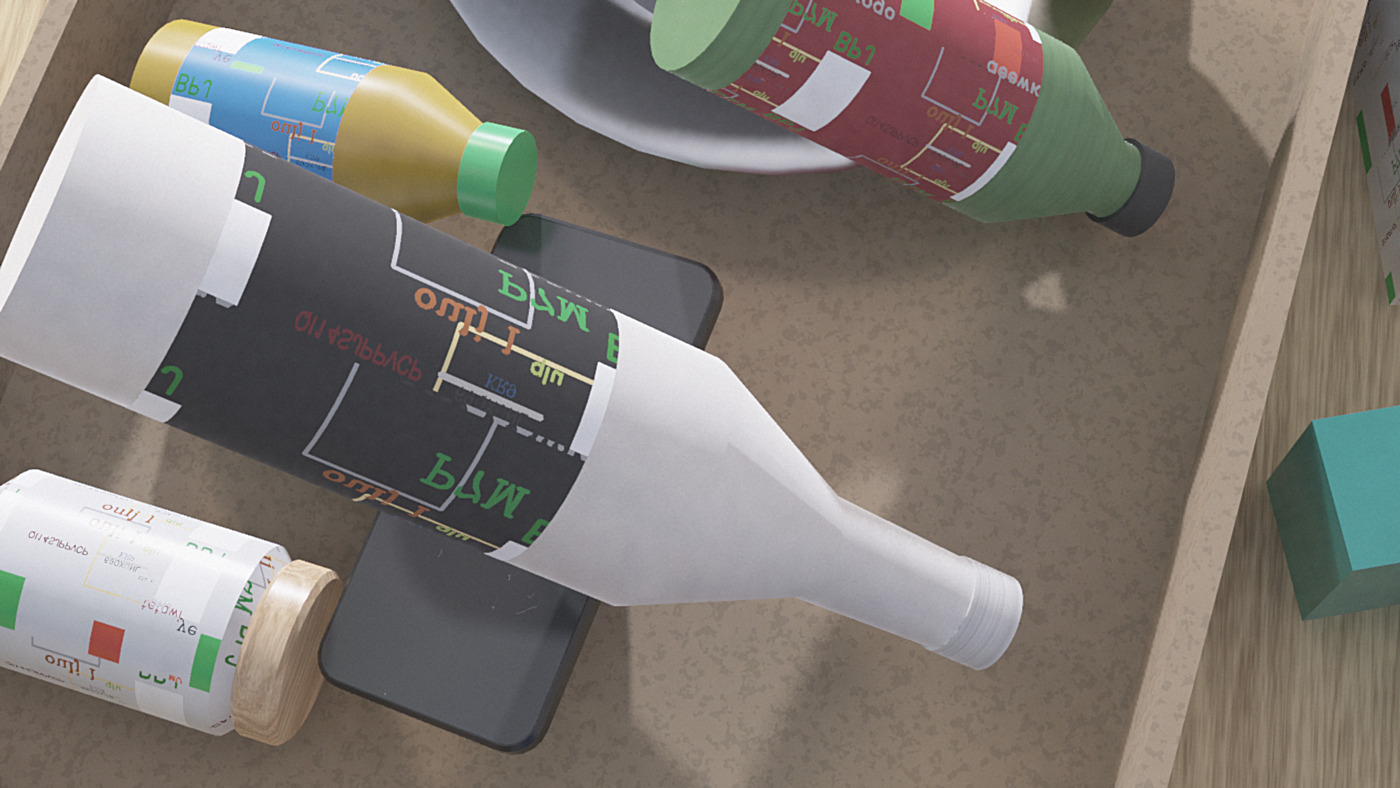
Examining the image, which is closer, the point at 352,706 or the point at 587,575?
the point at 587,575

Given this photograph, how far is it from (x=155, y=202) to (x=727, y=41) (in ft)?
0.604

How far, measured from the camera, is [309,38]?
32.17 inches

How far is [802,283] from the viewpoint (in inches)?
30.88

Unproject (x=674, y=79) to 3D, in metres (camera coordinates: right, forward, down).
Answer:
(-0.009, 0.798, -0.108)

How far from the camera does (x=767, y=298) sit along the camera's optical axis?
78.3 cm

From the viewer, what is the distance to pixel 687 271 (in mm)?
710

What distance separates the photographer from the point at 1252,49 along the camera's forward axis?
2.658 ft

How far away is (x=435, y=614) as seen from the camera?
695mm

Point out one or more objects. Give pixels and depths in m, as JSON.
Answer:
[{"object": "bottle", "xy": [926, 101], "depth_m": 0.698}]

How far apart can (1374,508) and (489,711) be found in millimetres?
269

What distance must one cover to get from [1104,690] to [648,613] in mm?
147

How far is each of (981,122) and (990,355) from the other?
9.8cm

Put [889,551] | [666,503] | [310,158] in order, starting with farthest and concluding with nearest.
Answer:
[310,158] > [889,551] > [666,503]

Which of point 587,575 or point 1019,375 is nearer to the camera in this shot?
point 587,575

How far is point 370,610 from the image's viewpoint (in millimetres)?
701

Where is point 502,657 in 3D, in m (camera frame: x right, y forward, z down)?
(-0.058, 0.686, 0.078)

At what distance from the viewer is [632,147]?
0.776 metres
